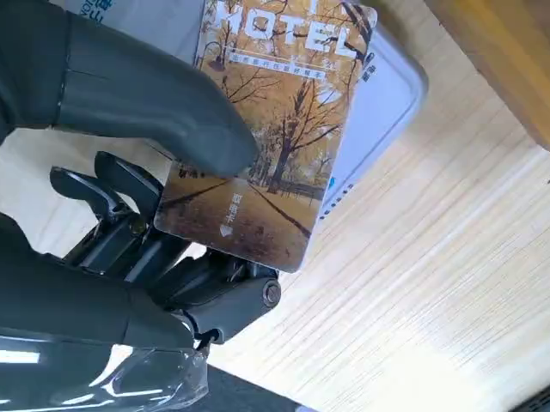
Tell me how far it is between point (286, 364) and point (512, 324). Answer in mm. 156
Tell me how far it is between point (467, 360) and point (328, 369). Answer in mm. 103
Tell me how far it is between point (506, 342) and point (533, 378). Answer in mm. 57
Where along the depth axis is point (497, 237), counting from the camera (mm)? 221
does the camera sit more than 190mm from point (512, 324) Yes.
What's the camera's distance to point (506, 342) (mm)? 270
